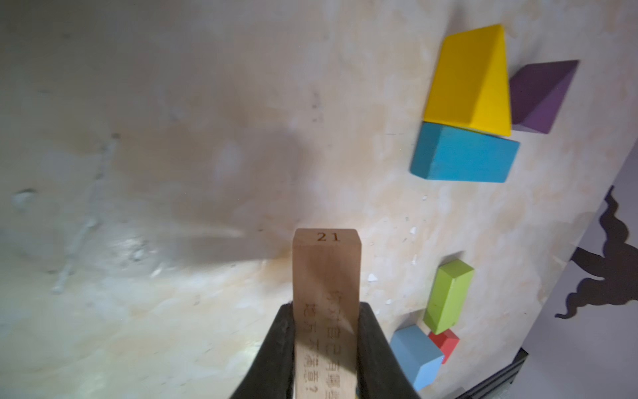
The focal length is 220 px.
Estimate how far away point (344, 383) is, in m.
0.084
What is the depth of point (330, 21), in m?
0.091
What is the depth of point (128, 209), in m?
0.081
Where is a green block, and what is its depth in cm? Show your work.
Position in the image: (453, 279)
Opposite edges: (435, 334), (459, 260)
Size in the image = √((459 - 435)² + (334 - 260)²) = 78 px
Physical size ≈ 6.7 cm
Depth = focal length × physical size / size in the image = 220 × 6.7 / 78 = 18.9 cm
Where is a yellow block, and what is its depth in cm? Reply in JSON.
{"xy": [468, 101], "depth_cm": 10.8}
